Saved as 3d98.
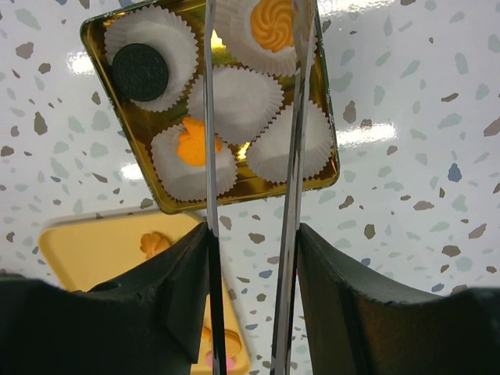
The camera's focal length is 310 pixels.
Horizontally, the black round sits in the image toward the left.
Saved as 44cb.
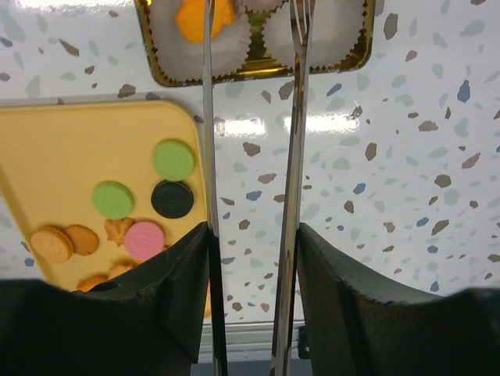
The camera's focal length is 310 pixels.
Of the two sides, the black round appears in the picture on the left.
